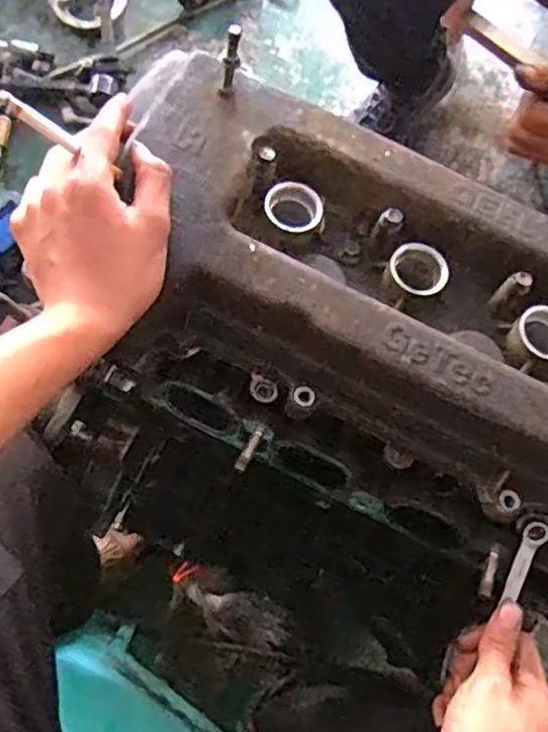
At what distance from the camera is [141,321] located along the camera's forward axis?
429 mm

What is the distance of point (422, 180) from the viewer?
44.4 cm

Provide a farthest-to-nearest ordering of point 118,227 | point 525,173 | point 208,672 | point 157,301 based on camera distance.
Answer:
point 525,173 → point 208,672 → point 157,301 → point 118,227

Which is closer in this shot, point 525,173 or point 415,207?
point 415,207

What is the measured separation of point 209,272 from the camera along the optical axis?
1.378 ft

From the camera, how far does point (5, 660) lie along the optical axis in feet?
1.495

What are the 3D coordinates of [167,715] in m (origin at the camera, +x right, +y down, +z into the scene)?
(-0.113, 0.371, 0.747)

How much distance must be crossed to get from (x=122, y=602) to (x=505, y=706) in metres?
0.600

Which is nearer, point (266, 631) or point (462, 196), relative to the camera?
point (462, 196)

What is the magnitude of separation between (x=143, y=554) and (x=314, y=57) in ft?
2.655

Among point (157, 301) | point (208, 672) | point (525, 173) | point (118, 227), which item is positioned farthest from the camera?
point (525, 173)

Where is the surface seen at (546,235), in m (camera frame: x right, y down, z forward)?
(0.167, -0.080, 0.439)

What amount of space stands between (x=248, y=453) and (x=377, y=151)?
209 mm

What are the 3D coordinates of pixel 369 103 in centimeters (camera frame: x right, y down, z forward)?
(14.0, -38.4, 104.1)

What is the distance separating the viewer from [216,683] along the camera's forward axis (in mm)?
905

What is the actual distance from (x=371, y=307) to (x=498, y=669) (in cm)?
22.7

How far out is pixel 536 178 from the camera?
1109 mm

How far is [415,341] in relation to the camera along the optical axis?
1.361 ft

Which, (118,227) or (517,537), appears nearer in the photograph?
(118,227)

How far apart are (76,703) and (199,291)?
44.4 centimetres

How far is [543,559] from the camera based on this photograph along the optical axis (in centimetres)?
50.2

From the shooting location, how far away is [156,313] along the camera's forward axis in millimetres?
429

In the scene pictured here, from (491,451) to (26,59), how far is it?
37.43 inches
